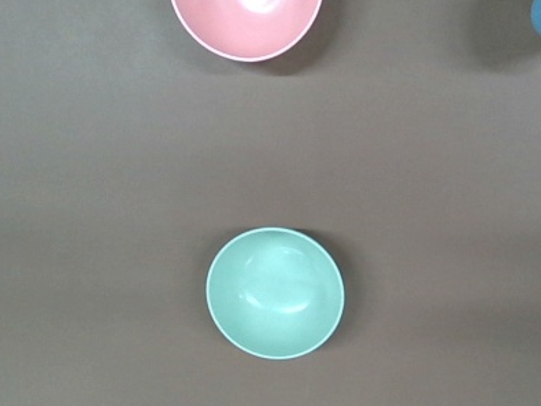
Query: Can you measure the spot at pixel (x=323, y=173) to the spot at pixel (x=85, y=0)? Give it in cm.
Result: Just about 28.7 centimetres.
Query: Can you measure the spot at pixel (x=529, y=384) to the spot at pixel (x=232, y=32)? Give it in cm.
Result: Just about 47.9 centimetres.
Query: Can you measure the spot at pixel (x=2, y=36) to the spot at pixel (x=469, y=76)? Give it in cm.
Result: Just about 46.6 centimetres.
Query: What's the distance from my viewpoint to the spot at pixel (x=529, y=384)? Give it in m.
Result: Roughly 0.538 metres.
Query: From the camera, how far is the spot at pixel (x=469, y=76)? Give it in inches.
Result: I'd say 19.7 inches.
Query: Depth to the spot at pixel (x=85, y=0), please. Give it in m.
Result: 0.556 metres or so.
